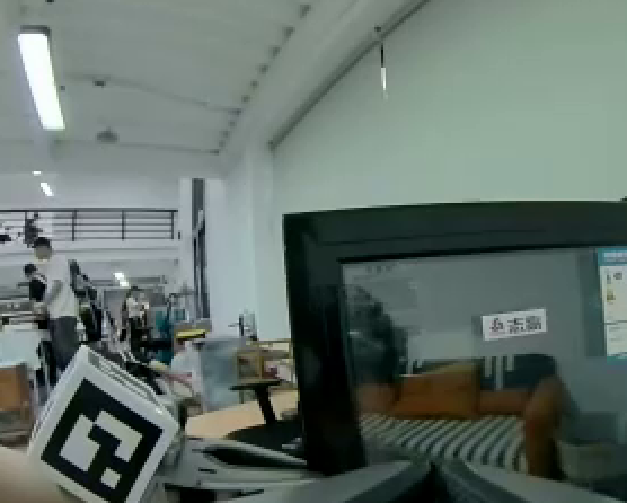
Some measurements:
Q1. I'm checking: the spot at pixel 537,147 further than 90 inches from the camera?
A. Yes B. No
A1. B

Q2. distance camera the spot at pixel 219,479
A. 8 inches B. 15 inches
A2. A

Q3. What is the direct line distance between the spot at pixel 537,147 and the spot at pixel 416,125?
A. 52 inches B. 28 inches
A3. B

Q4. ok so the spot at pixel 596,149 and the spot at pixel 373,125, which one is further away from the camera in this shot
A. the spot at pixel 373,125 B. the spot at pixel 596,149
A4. A

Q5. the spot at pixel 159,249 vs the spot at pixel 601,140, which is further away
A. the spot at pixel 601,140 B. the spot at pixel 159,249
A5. B

